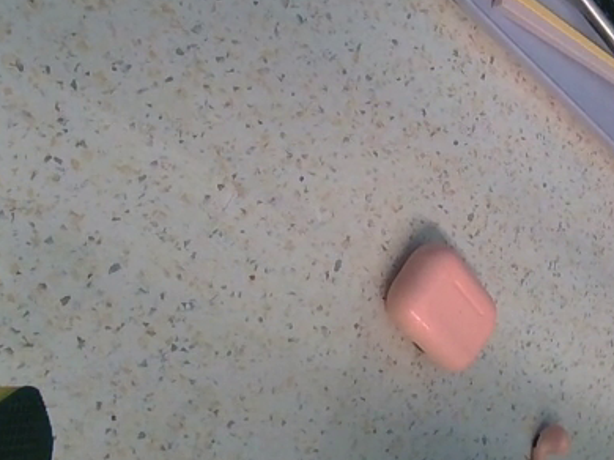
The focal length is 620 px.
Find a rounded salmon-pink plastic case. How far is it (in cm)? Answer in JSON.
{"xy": [438, 303], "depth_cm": 27.4}
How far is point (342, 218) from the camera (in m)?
0.269
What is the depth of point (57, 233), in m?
0.203
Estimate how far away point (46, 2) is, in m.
0.201
